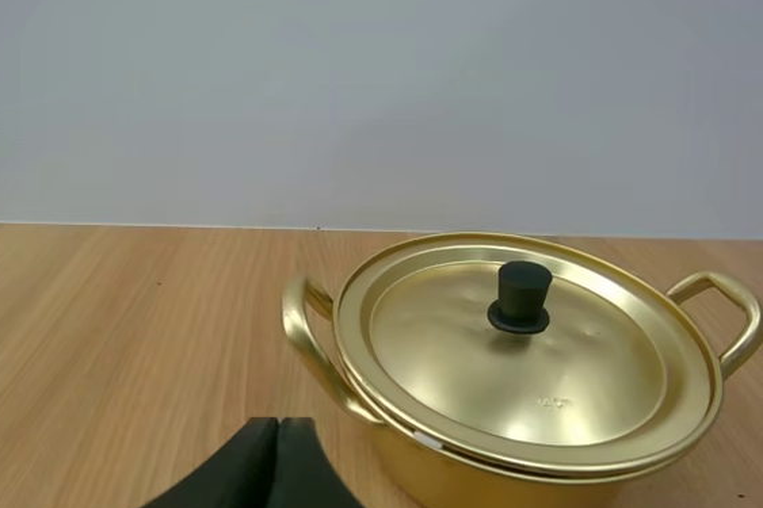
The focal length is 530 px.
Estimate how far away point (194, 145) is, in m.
0.433
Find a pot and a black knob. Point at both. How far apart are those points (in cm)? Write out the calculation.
Pot: pixel (521, 377), depth ~ 21.7 cm
Black knob: pixel (517, 312), depth ~ 23.4 cm
Offset across the image ~ 2.7 cm
Depth offset = 23.4 - 21.7 = 1.7 cm
Total distance = sqrt(offset across the image**2 + depth offset**2) = sqrt(2.7**2 + 1.7**2) = 3.2 cm
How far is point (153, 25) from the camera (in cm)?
37.7
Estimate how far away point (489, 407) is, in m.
0.207
